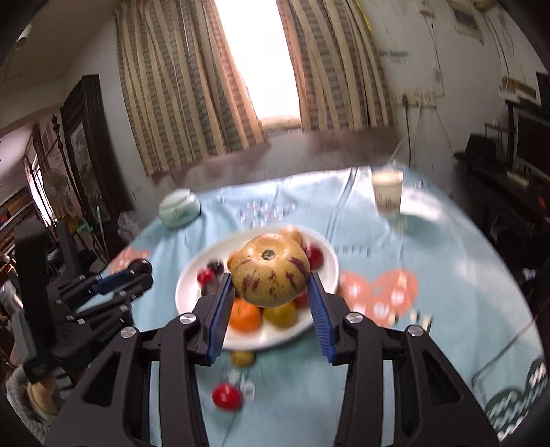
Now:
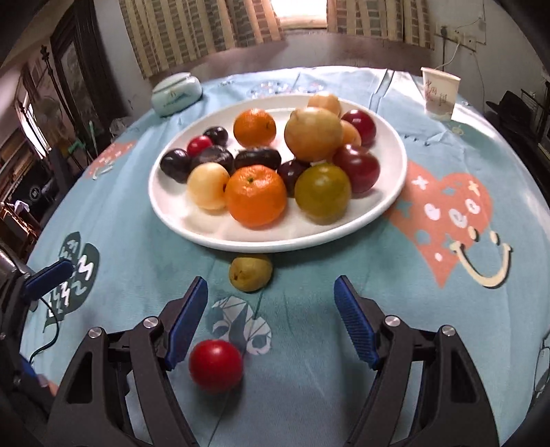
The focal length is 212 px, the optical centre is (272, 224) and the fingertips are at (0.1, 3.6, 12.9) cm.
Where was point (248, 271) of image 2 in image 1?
[240, 357]
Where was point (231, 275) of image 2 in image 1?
[231, 359]
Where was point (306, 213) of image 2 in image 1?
[272, 323]
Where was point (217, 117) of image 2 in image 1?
[215, 250]
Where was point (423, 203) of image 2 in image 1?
[353, 306]
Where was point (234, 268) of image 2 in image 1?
[232, 356]
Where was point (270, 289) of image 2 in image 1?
[253, 367]
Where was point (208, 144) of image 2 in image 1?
[211, 277]
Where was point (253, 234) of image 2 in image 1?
[243, 337]
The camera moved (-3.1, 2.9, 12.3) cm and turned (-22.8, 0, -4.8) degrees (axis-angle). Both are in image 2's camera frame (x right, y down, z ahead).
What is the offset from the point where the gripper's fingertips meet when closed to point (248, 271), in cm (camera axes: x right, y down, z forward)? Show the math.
Same point in image 1: (240, 357)
Lens distortion: too large to triangulate
Depth ≈ 12.5 cm
Right of the camera = (x - centre x) * depth / focal length = (248 - 272) * 12.5 / 212 = -1.4 cm
Down from the camera = (y - centre y) * depth / focal length = (271 - 224) * 12.5 / 212 = 2.8 cm
Offset = (right, down, depth) - fingertips = (-1.4, 2.8, 12.5) - (0.1, 3.6, 12.9) = (-1.5, -0.8, -0.4) cm
Between the fingers? yes
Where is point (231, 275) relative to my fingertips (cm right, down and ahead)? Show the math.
Same point in image 1: (231, 359)
Lens distortion: too large to triangulate
Depth ≈ 12.9 cm
Right of the camera = (x - centre x) * depth / focal length = (231 - 272) * 12.9 / 212 = -2.5 cm
Down from the camera = (y - centre y) * depth / focal length = (275 - 224) * 12.9 / 212 = 3.1 cm
Offset = (right, down, depth) - fingertips = (-2.5, 3.1, 12.9) - (0.1, 3.6, 12.9) = (-2.6, -0.5, 0.0) cm
Between the fingers? maybe
